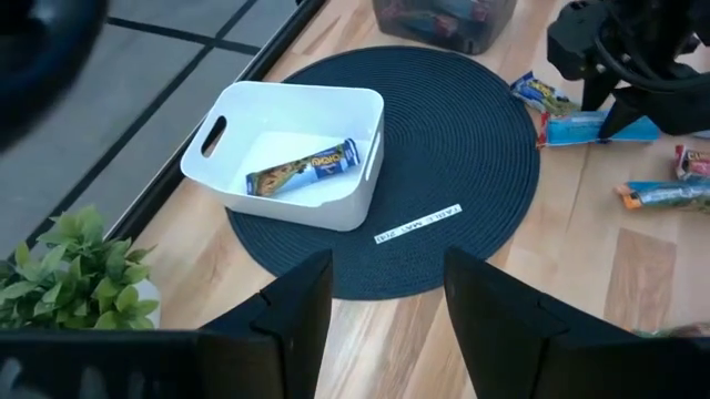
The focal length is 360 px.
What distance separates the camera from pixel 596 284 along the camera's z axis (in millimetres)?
325

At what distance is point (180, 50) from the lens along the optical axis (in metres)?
2.102

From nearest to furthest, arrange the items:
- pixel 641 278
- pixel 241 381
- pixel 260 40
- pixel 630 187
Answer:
pixel 241 381, pixel 641 278, pixel 630 187, pixel 260 40

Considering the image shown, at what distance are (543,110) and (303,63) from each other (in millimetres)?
346

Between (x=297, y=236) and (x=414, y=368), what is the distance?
180 millimetres

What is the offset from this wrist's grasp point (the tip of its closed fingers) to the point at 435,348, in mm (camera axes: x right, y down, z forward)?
(60, 111, 211)

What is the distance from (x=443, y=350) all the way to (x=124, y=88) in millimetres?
2311

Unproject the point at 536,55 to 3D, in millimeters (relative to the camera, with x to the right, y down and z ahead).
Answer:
(242, -199, 482)

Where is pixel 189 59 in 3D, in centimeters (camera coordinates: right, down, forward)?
(-96.3, -82.4, 204.3)

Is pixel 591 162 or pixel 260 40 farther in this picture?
pixel 260 40

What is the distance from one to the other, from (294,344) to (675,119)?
1.127ft

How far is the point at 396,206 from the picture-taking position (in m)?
0.399

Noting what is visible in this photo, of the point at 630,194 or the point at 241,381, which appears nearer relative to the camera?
the point at 241,381

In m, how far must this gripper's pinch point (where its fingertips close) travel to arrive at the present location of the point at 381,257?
0.265

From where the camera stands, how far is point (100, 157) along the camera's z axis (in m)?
1.742

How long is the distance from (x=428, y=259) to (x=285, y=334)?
1.032ft

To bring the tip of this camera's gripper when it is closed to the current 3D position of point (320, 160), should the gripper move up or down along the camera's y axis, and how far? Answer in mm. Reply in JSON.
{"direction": "up", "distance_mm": 69}

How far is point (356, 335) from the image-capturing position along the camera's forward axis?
1.107ft

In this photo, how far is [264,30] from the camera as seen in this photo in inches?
81.70

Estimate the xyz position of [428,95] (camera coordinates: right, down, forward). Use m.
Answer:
(0.094, -0.142, 0.475)

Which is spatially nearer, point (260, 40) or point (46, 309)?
point (46, 309)

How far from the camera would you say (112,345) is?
35mm

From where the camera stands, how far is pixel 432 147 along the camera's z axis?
43.1 cm

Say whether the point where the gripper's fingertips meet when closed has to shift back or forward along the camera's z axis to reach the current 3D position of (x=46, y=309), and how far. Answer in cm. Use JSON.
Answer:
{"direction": "forward", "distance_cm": 13.9}

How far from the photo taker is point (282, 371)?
0.059 m

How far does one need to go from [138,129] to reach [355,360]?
191.4 centimetres

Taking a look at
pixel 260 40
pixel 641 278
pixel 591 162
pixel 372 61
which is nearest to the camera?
pixel 641 278
